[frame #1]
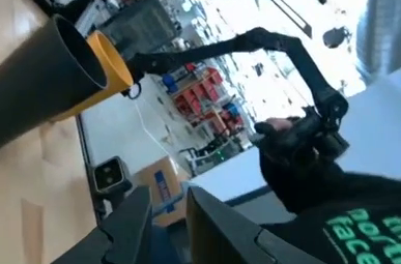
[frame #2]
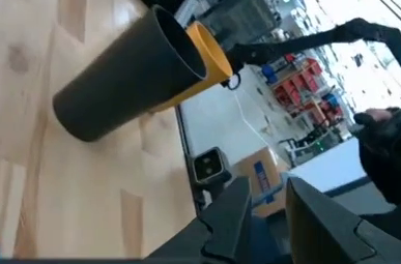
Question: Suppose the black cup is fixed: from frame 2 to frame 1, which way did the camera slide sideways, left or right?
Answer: Right.

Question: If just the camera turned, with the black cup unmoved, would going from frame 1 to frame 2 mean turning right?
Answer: No.

